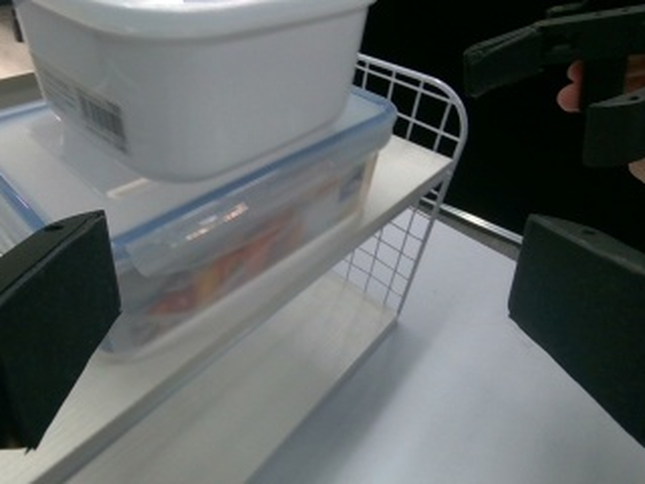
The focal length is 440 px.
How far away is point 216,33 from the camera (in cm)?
12.5

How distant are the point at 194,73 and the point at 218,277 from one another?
0.093 metres

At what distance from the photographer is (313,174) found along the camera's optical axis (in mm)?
201

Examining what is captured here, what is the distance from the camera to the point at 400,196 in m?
0.301

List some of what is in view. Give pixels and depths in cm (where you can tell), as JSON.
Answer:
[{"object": "tub", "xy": [190, 69], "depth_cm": 12.8}, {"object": "clear box", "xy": [200, 228]}]

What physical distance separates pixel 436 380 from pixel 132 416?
0.330m

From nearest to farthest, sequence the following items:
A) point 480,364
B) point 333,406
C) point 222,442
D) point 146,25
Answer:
point 146,25
point 222,442
point 333,406
point 480,364

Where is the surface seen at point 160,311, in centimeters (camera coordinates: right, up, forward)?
(-6.7, -2.9, 17.5)

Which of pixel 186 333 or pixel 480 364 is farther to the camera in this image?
pixel 480 364

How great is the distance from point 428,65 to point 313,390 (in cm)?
107.7

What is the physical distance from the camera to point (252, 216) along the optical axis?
181 mm

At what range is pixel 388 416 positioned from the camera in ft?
1.305

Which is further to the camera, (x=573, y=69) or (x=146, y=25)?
(x=573, y=69)

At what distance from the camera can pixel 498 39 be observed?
0.241 meters

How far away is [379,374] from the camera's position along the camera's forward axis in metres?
0.429

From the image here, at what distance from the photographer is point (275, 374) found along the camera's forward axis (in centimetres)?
39.4

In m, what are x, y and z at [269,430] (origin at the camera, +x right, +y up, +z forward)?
(-0.044, -0.154, 0.353)

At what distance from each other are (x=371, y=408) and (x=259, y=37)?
0.345m
